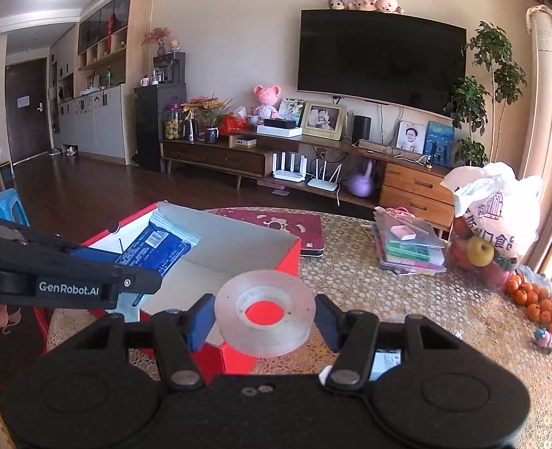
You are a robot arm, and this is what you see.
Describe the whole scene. A black gripper holds a roll of clear tape over a table with a patterned cover, where an open red and white box, a blue packet, and bags of fruit and other items are set out. Behind it is a living room with a dark floor, a large wall-mounted TV, and a wooden cabinet holding framed photos, routers and a pink bear. A tall leafy plant stands to the right of the TV.
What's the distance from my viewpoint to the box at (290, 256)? 1.1 ft
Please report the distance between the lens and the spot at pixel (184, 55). 7.4 ft
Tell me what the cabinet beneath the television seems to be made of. Brown wood
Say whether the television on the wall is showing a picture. No, the television screen is dark.
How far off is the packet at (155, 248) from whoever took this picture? 0.7 ft
